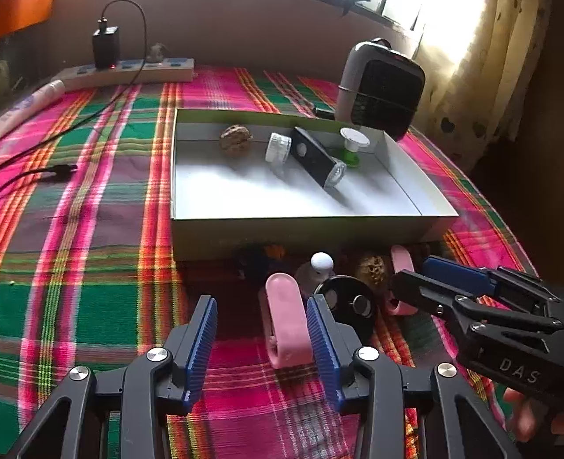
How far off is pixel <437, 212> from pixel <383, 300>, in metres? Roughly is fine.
Roughly 0.13 meters

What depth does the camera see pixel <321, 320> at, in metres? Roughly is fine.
Roughly 0.10 meters

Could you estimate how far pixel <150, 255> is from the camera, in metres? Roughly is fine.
Roughly 0.15 meters

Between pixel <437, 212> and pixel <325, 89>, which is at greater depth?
Pixel <325, 89>

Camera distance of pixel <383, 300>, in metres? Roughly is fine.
Roughly 0.17 meters

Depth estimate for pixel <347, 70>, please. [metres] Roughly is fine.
Roughly 0.30 meters

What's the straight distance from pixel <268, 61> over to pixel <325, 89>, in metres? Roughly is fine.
Roughly 0.15 meters

